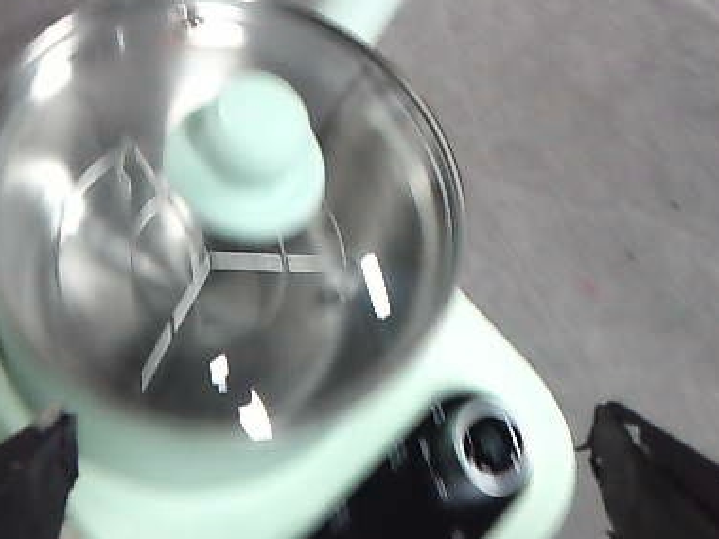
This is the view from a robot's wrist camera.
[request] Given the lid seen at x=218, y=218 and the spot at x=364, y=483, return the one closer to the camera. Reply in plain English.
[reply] the lid seen at x=218, y=218
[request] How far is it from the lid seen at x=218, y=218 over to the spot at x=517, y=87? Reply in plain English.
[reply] It's about 32.7 cm.
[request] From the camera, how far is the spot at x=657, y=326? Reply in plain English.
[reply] About 48.5 cm.
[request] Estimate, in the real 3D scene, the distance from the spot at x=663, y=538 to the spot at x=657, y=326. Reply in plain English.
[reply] Best guess: 40.5 cm.
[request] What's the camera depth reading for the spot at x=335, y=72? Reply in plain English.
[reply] About 31.7 cm.
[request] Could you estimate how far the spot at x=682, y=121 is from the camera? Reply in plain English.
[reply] 55.7 cm.
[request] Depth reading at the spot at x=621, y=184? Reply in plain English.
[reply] It's 52.0 cm away.
